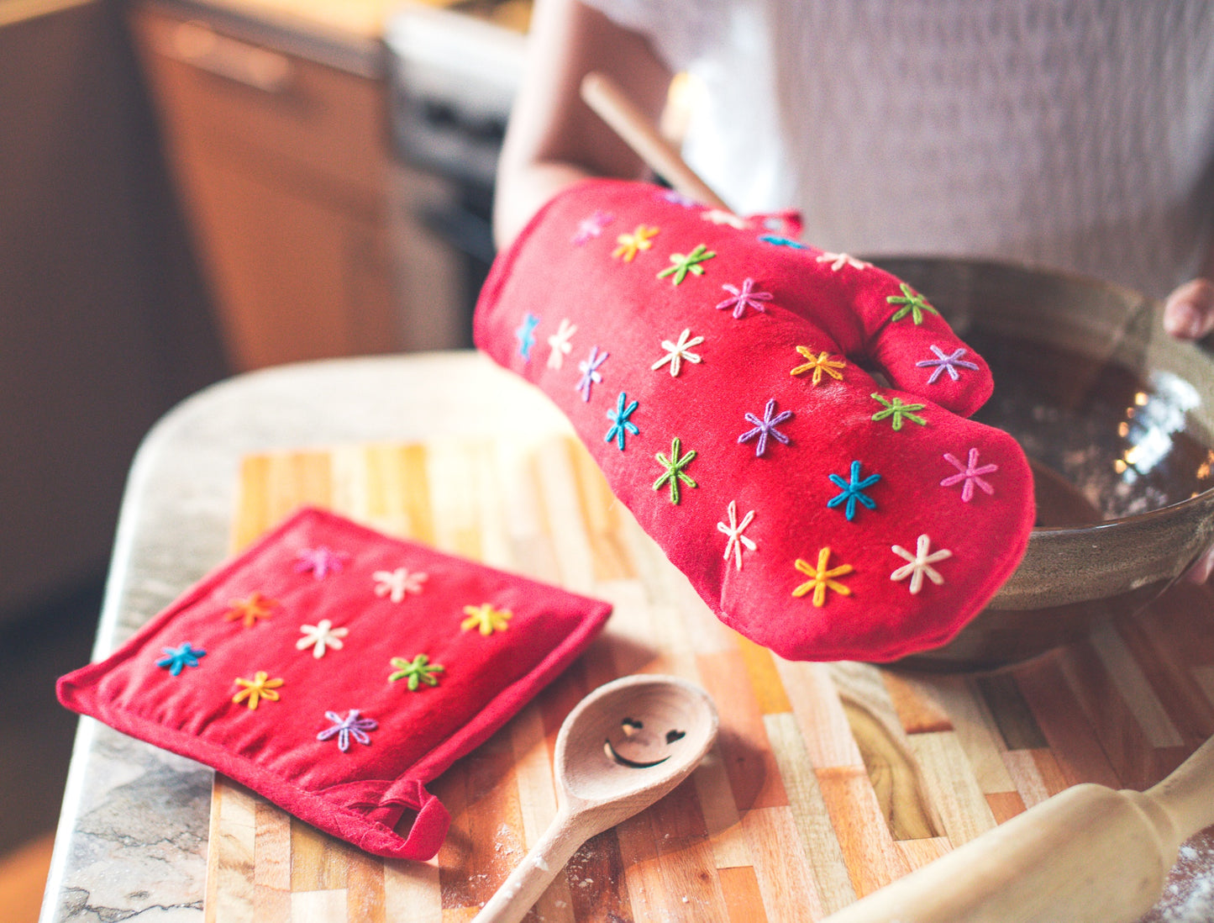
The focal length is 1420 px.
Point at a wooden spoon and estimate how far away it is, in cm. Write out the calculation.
Position in the image: (645, 139)
Edges: (583, 78), (731, 210)
Size in the image = √((731 - 583)² + (210 - 78)²) = 198 px
Physical size ≈ 10.2 cm
Distance from the camera = focal length · physical size / size in the image = 1420 · 10.2 / 198 = 73.2 cm
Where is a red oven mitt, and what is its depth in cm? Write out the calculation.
Position in the image: (767, 418)
Edges: (529, 229), (990, 593)
Size in the image = √((990 - 529)² + (593 - 229)²) = 587 px
Physical size ≈ 23.5 cm
Distance from the camera = focal length · physical size / size in the image = 1420 · 23.5 / 587 = 56.8 cm
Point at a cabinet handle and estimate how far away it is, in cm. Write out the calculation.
Position in the image: (227, 57)
Edges: (161, 35), (291, 78)
Size in the image = √((291 - 161)² + (78 - 35)²) = 137 px
Physical size ≈ 15.1 cm
Distance from the camera = focal length · physical size / size in the image = 1420 · 15.1 / 137 = 156.5 cm
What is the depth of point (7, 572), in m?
1.64
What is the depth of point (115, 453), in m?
1.77
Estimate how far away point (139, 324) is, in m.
1.76
